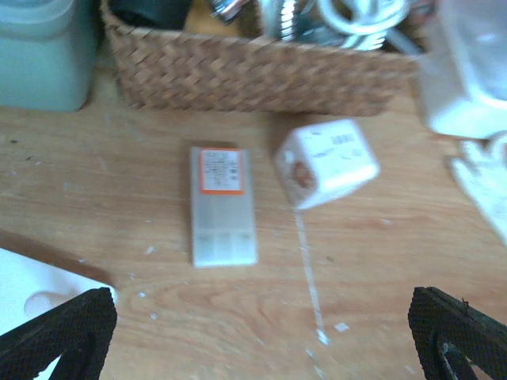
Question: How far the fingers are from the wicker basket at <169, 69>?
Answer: 7.7 in.

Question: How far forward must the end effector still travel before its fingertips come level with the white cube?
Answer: 6.0 in.

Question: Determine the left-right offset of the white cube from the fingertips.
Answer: Right: 1.9 in.

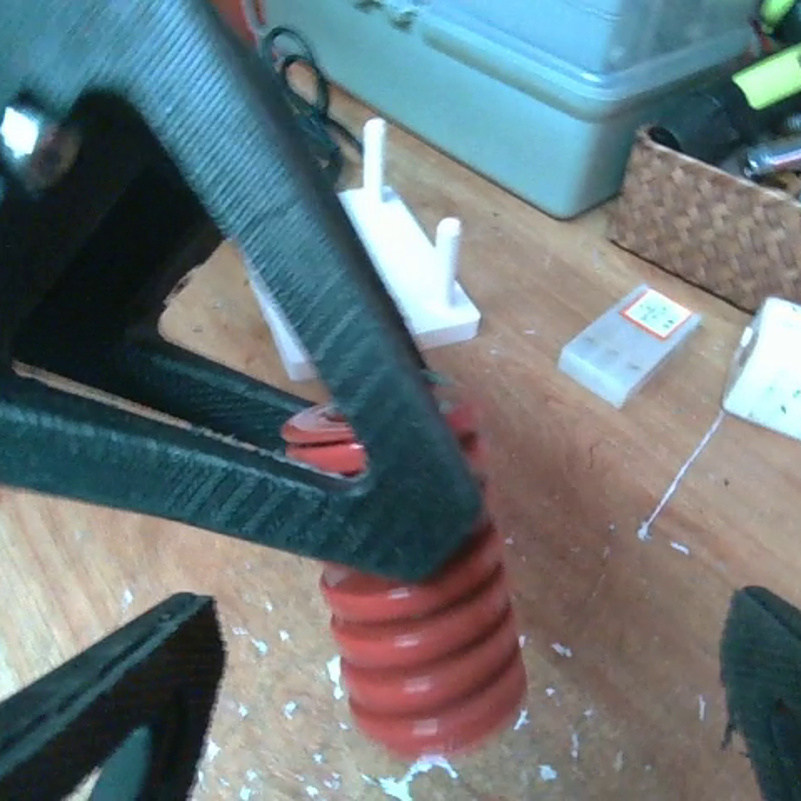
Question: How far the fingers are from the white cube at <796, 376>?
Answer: 12.3 in.

